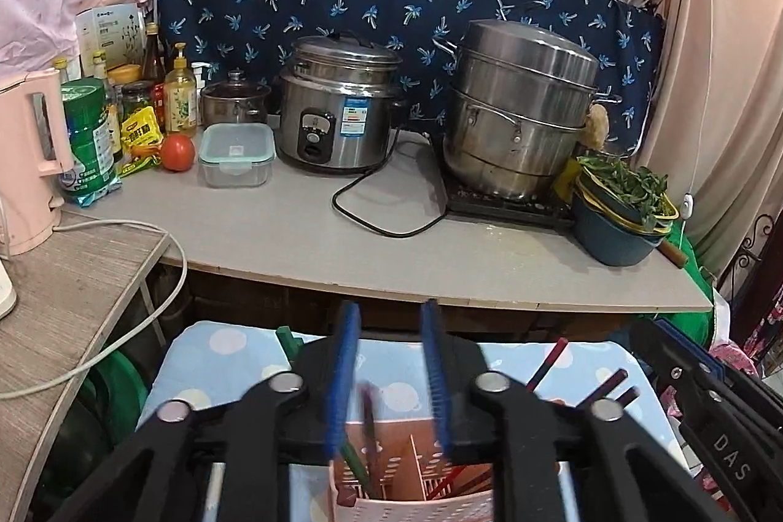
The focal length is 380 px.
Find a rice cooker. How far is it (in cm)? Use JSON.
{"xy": [336, 109], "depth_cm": 68.3}
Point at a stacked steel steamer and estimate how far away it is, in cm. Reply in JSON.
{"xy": [518, 109], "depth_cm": 61.0}
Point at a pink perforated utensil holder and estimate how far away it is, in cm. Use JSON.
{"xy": [413, 508], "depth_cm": 19.3}
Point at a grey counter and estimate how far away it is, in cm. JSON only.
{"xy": [296, 244], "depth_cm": 56.4}
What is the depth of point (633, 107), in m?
0.854
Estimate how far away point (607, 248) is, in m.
0.639
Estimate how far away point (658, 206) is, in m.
0.589
